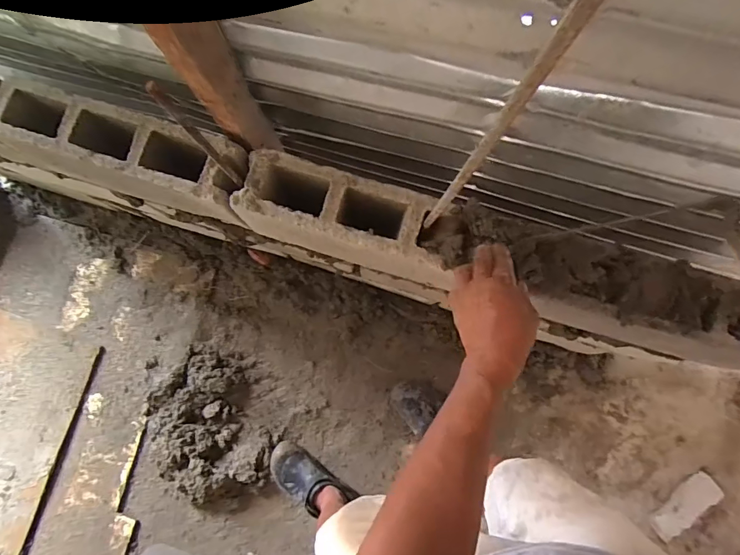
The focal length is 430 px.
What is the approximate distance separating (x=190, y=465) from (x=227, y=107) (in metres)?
0.964

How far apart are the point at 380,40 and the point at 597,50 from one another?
0.615 feet

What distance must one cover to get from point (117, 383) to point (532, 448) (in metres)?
1.160

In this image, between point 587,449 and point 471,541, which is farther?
point 587,449

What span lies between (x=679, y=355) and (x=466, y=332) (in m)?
0.468

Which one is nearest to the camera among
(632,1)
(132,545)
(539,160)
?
(632,1)

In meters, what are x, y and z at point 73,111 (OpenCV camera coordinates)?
(-0.443, -0.248, 0.598)

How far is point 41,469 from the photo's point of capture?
1115mm

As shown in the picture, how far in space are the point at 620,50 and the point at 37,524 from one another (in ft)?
5.220

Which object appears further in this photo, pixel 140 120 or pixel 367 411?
pixel 367 411

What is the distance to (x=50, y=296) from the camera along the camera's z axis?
115.7 cm

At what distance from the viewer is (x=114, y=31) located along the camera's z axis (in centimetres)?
53.1

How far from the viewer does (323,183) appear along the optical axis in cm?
59.0

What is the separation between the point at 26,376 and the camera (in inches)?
44.94

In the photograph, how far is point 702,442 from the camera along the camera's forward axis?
3.949 feet

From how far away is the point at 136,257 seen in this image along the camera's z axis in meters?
1.214

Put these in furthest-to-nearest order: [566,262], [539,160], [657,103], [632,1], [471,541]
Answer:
[539,160]
[566,262]
[657,103]
[471,541]
[632,1]

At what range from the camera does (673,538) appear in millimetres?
1145

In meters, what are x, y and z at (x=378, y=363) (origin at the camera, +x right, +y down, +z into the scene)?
(0.019, 0.238, 1.181)

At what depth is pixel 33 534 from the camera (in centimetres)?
109.3

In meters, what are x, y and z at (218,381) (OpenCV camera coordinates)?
(-0.426, 0.290, 1.153)

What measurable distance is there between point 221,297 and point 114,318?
1.071ft
